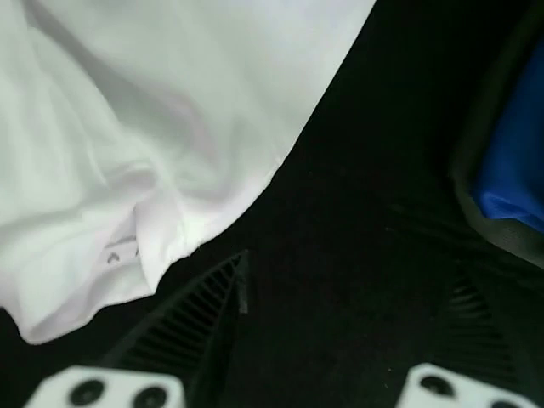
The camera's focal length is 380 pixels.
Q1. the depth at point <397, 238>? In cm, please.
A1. 18.8 centimetres

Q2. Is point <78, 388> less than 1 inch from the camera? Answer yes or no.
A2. No

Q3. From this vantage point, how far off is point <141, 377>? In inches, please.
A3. 2.9 inches

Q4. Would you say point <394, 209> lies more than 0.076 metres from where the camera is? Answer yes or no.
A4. Yes

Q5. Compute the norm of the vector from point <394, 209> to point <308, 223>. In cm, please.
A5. 4.2 centimetres

